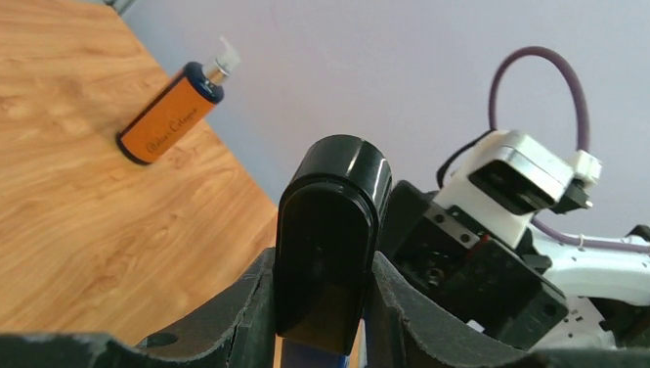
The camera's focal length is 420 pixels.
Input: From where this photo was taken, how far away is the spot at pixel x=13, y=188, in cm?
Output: Roughly 36.1 centimeters from the viewpoint.
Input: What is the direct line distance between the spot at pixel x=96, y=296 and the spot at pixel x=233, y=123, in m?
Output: Roughly 0.496 meters in a straight line.
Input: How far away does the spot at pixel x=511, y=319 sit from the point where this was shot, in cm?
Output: The spot at pixel x=511, y=319 sits about 24.2 centimeters away.
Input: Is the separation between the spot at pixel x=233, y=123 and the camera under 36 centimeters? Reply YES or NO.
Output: NO
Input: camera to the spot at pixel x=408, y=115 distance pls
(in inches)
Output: 30.2 inches.
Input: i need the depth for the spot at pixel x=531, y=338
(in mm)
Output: Close to 240 millimeters.
